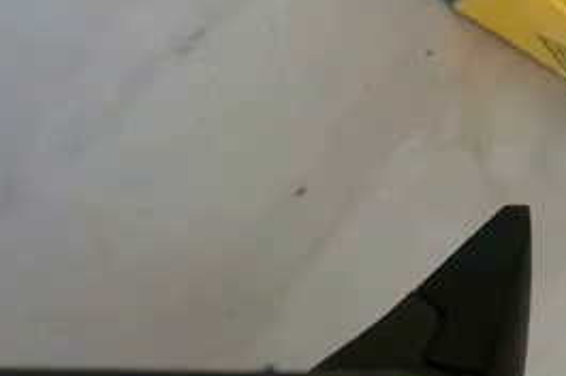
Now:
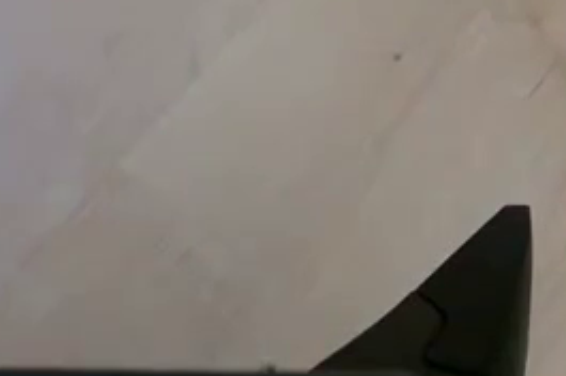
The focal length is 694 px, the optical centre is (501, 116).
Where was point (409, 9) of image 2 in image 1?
[323, 128]
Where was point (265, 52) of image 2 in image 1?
[120, 179]
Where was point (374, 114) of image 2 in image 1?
[262, 266]
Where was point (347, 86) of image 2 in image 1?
[228, 229]
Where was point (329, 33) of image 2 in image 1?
[214, 155]
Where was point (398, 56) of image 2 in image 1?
[302, 189]
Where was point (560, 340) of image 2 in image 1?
out of view
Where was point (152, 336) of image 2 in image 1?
out of view
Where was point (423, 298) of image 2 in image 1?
on the gripper
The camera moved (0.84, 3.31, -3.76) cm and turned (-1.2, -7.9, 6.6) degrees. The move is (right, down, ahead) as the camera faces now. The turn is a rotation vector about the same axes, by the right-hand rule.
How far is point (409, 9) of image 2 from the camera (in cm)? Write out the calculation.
In image 1: (323, 128)
Lens distortion: small
With the camera's turn undone = (323, 128) rotated by (1.2, 7.9, -6.6) degrees = (424, 128)
Shift in y = 128 - 9 = 119 px
Pixels from centre = 128 - 116 = 12 px
Depth = (focal length × move down - pixels from centre × move ahead) / shift = (694 × 3.31 - 12 × (-3.76)) / 119 = (2297.14 - (-45.12)) / 119 = 2342.26 / 119 = 19.7 cm
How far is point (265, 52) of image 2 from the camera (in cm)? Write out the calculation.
In image 1: (120, 179)
Lens distortion: small
With the camera's turn undone = (120, 179) rotated by (1.2, 7.9, -6.6) degrees = (245, 196)
Shift in y = 196 - 52 = 144 px
Pixels from centre = 196 - 116 = 80 px
Depth = (focal length × move down - pixels from centre × move ahead) / shift = (694 × 3.31 - 80 × (-3.76)) / 144 = (2297.14 - (-300.8)) / 144 = 2597.94 / 144 = 18.0 cm
